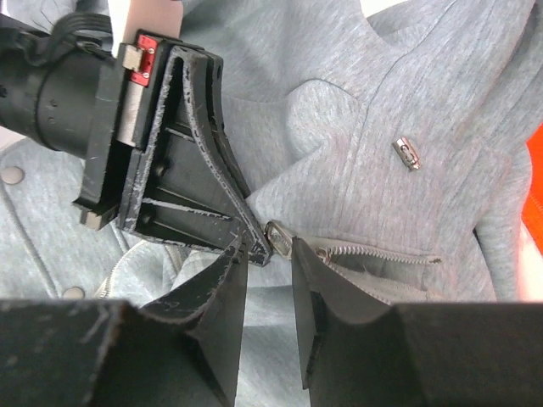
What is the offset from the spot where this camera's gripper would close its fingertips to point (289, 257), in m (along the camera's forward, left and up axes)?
(0.035, -0.011, -0.011)

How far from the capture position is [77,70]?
0.16 meters

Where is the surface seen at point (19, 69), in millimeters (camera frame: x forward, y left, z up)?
(157, 122, 66)

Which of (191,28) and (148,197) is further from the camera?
(191,28)

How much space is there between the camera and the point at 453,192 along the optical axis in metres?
0.21

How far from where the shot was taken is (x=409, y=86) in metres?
0.22

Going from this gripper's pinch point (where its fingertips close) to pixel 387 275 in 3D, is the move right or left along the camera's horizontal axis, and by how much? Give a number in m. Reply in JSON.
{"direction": "right", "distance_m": 0.073}

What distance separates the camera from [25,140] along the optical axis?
0.928ft

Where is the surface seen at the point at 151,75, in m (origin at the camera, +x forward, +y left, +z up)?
(0.142, 0.053, 0.057)

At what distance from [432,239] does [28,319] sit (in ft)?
0.70

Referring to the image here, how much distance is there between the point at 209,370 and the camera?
0.201 ft

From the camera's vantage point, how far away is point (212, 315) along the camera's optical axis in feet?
0.22

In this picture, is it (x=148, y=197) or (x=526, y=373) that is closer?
(x=526, y=373)

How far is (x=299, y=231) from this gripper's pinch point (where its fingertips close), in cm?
3.6

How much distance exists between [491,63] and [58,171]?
0.34 metres

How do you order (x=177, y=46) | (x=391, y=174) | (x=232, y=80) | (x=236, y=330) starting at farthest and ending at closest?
(x=232, y=80), (x=391, y=174), (x=177, y=46), (x=236, y=330)

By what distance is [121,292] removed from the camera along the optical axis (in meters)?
0.25

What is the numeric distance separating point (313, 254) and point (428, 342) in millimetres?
87

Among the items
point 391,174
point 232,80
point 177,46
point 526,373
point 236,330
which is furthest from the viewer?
point 232,80

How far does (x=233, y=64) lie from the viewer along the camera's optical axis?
0.31 meters

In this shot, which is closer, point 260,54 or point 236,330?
point 236,330

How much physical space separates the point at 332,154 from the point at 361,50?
9.0cm

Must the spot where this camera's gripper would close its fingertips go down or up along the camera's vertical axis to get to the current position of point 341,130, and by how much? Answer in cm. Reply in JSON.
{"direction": "up", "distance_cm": 6.3}

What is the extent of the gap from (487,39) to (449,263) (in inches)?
5.87

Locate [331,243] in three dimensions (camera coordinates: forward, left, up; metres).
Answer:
(0.174, -0.031, -0.020)

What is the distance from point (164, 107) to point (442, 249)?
0.18m

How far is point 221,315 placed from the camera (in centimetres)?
7.1
